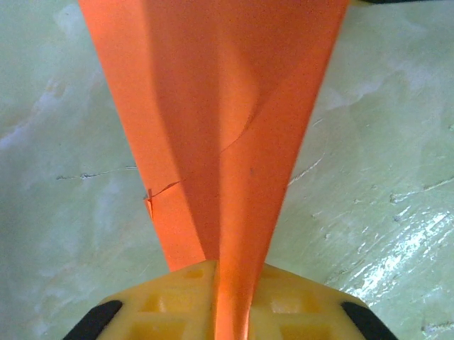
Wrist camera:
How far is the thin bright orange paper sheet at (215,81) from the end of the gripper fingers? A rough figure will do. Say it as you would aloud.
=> seven centimetres
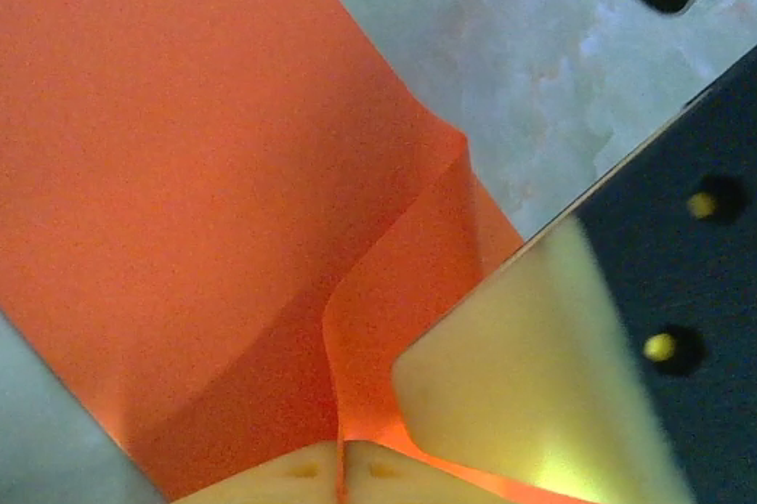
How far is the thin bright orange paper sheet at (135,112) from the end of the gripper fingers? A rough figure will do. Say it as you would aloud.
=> seven centimetres
